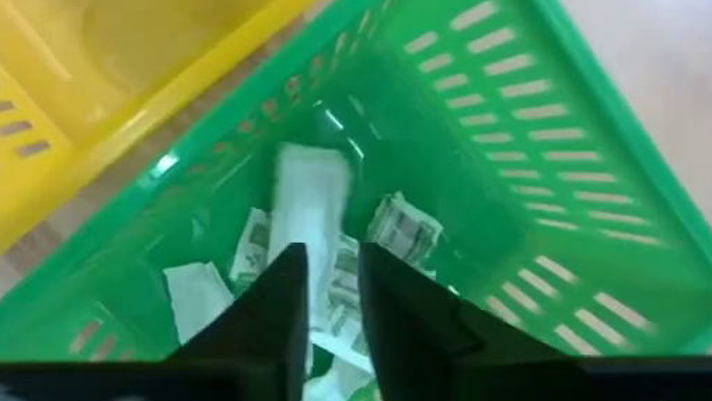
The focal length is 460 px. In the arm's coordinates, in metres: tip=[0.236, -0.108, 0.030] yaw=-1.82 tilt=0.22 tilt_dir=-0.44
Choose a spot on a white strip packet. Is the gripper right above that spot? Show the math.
White strip packet: pixel (313, 192)
Spot straight below the gripper: (329, 235)
Gap right in the image ≈ -0.005 m
Gap up in the image ≈ 0.013 m
Image right, in the arm's axes = (cos(yaw), sin(yaw)) = (cos(-1.82), sin(-1.82)) = (-0.247, -0.969)
Image up, in the arm's axes = (-sin(yaw), cos(yaw)) = (0.969, -0.247)
Move = gap right × image right + gap up × image up = -0.005 × (-0.247, -0.969) + 0.013 × (0.969, -0.247) = (0.014, 0.002) m
Goal = tip + move = (0.236, -0.108) + (0.014, 0.002) = (0.250, -0.106) m
Length of the move = √(0.014² + 0.002²) = 0.014 m
Lined up (within 0.02 m)? 0.014 < 0.02, so yes
